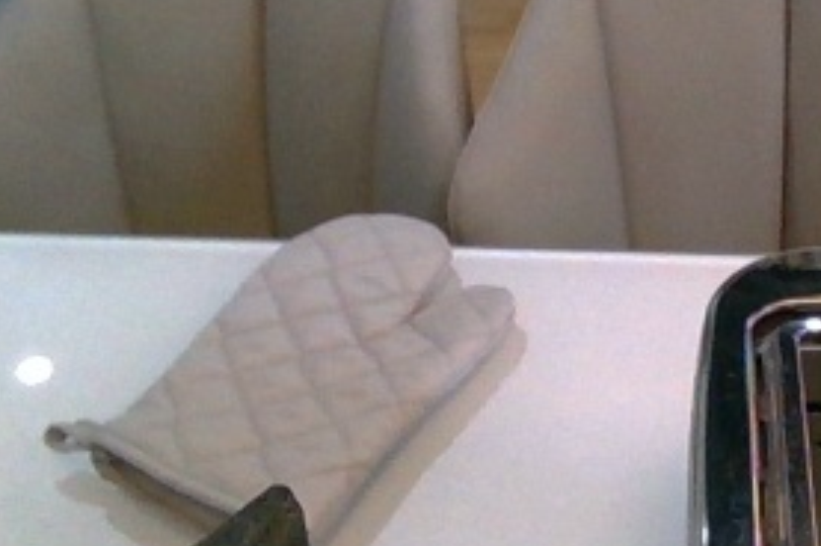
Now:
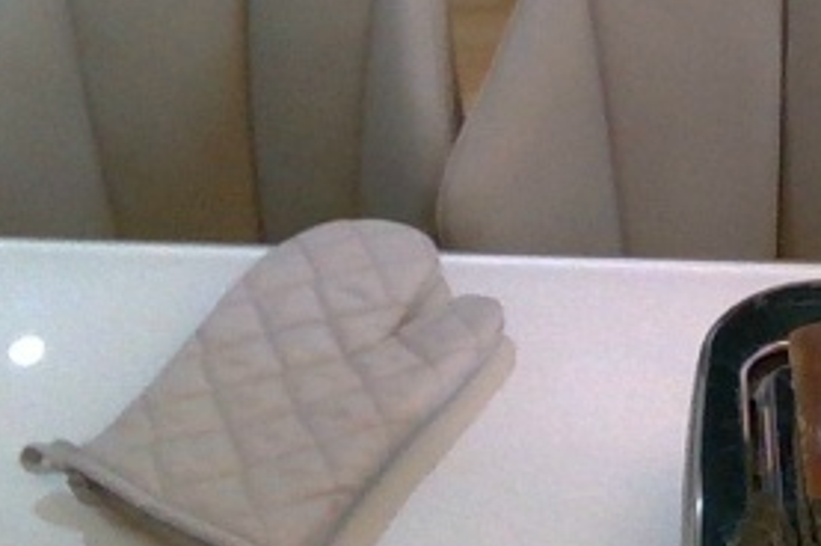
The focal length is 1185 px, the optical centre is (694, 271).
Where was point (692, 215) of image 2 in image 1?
[697, 215]
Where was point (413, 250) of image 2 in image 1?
[425, 243]
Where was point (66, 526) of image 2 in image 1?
[89, 503]
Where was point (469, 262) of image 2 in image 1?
[481, 255]
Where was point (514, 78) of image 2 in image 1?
[524, 80]
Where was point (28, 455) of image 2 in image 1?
[52, 434]
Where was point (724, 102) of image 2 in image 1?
[729, 105]
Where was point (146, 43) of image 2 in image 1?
[165, 48]
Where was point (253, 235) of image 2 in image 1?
[268, 232]
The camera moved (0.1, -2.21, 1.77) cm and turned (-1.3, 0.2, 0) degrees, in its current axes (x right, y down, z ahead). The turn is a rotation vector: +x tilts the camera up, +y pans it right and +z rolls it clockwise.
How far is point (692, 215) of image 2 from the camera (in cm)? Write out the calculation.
Match in image 1: (697, 215)
Lens distortion: small
With the camera's turn undone = (697, 215) rotated by (1.3, -0.2, 0) degrees = (693, 188)
Disparity in y = 188 - 215 = -27 px
Pixels from centre = 188 - 271 = -83 px
Depth = (focal length × move down - pixels from centre × move ahead) / disparity = (1185 × (-2.21) - (-83) × 1.77) / (-27) = (-2618.85 - (-146.91)) / (-27) = -2471.94 / (-27) = 91.6 cm
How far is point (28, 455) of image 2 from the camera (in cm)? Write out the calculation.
Match in image 1: (52, 434)
Lens distortion: small
With the camera's turn undone = (52, 434) rotated by (1.3, -0.2, 0) degrees = (48, 407)
Disparity in y = 407 - 455 = -48 px
Pixels from centre = 407 - 271 = 136 px
Depth = (focal length × move down - pixels from centre × move ahead) / disparity = (1185 × (-2.21) - 136 × 1.77) / (-48) = (-2618.85 - 240.72) / (-48) = -2859.57 / (-48) = 59.6 cm
